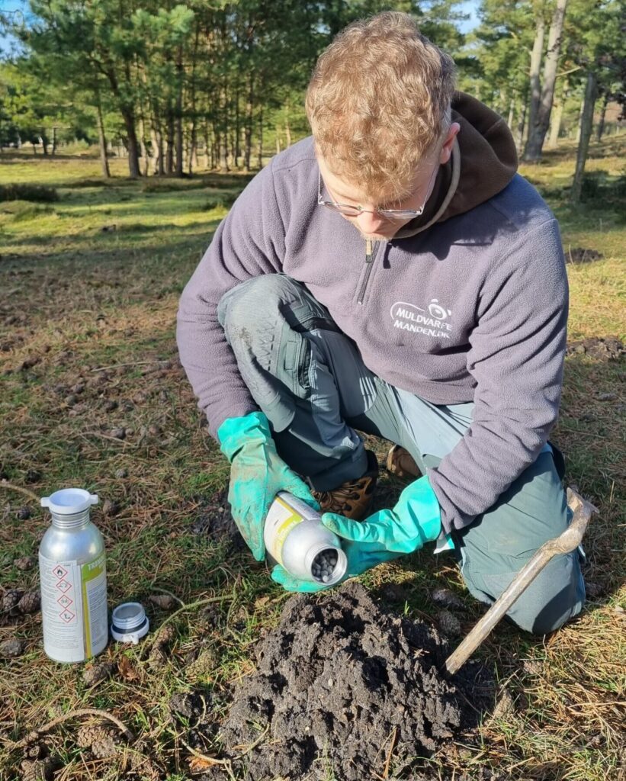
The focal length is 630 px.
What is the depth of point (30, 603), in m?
1.964
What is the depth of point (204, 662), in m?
1.779
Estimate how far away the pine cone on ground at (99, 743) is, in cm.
155.7
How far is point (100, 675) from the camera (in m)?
1.728
